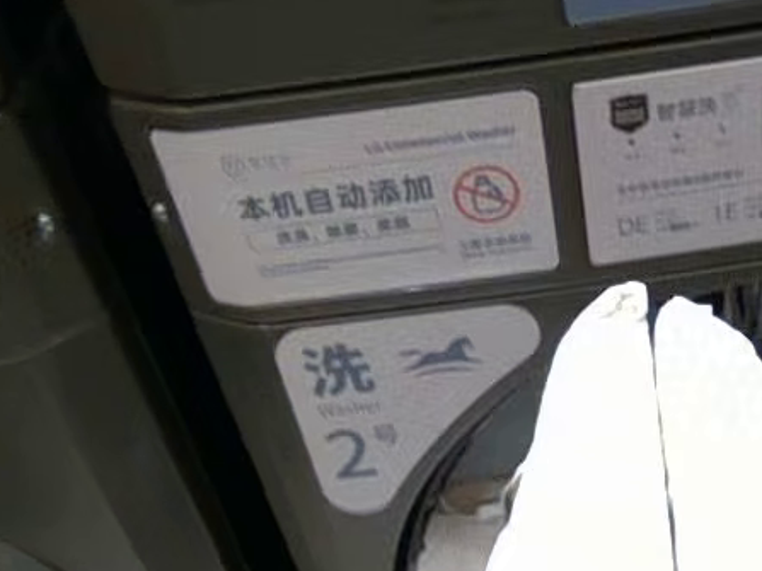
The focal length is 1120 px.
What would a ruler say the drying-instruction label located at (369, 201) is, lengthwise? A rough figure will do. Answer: about 188 mm
